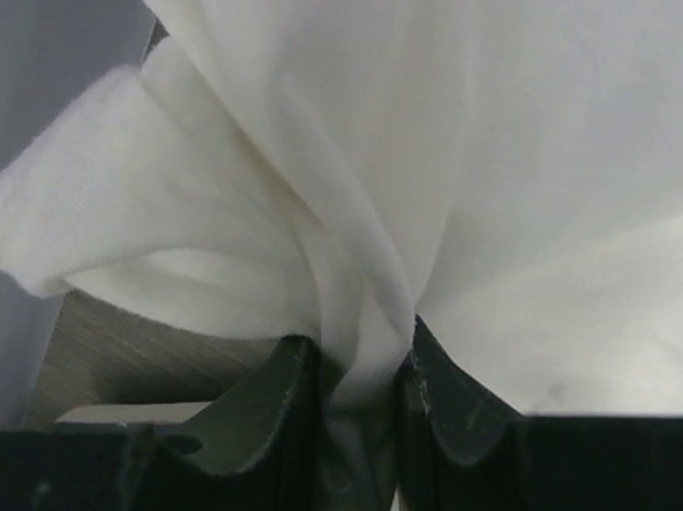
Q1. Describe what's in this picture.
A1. A close-up of dark gripper fingers pinching a pale, folded piece of fabric, with a greyish surface partly visible behind it.

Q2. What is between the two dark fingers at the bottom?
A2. A bunched-up part of the fabric is between the fingers.

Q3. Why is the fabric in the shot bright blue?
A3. It isn't blue, the fabric is white or off-white.

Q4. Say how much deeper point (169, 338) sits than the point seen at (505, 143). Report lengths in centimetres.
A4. About 16.5 centimetres

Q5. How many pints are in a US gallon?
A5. 8 pints

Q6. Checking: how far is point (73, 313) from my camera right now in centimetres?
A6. About 32.8 centimetres

